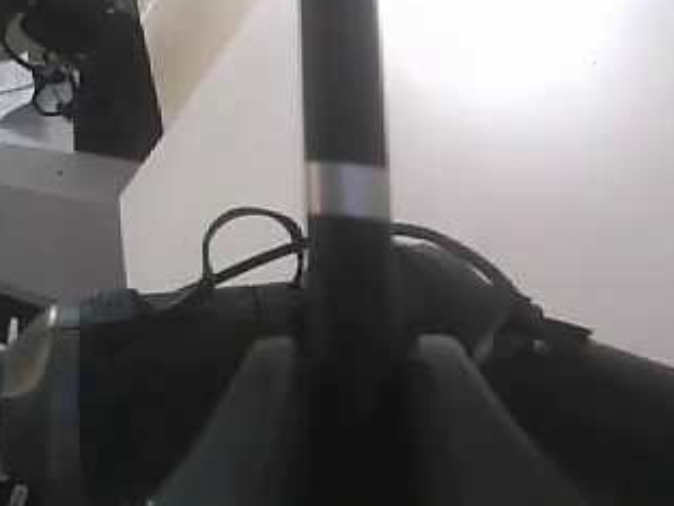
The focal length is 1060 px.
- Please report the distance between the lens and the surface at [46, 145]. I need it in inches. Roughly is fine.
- Maybe 63 in.
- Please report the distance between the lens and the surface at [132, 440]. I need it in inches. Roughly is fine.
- Maybe 12 in.
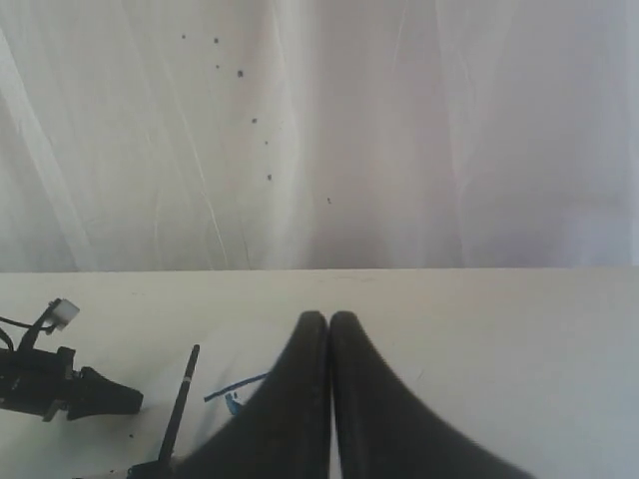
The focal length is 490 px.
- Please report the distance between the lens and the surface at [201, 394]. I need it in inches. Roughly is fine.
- Maybe 23 in.
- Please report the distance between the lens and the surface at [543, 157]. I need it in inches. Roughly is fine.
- Maybe 29 in.
